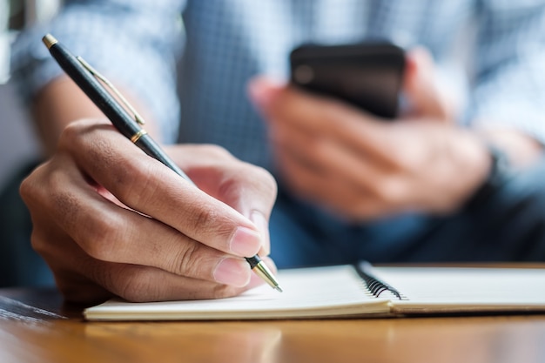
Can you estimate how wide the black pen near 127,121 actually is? 9 millimetres
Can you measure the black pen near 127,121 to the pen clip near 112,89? 18 millimetres
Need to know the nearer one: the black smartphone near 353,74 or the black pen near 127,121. the black pen
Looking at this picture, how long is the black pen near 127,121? 131 millimetres
